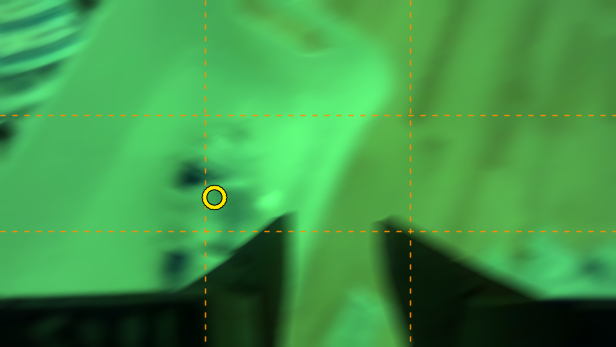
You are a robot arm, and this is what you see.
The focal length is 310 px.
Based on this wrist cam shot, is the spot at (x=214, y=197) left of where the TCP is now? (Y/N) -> Y
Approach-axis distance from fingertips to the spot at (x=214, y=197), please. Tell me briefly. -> 81 mm along the approach axis.
